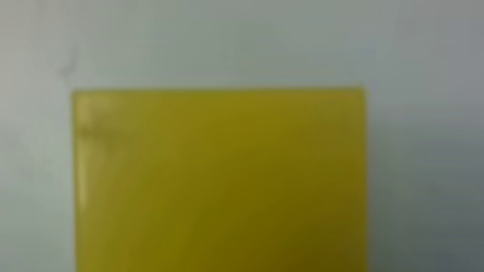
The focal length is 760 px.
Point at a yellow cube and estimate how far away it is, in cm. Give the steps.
Location: (223, 199)
Endpoints: (77, 236), (365, 232)
Size in the image = sqrt((365 - 77)^2 + (236 - 232)^2) = 288 px
Physical size ≈ 3.8 cm
Depth = focal length * physical size / size in the image = 760 * 3.8 / 288 = 10.0 cm
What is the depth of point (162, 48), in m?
0.138
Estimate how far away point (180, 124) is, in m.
0.099
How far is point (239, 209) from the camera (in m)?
0.101
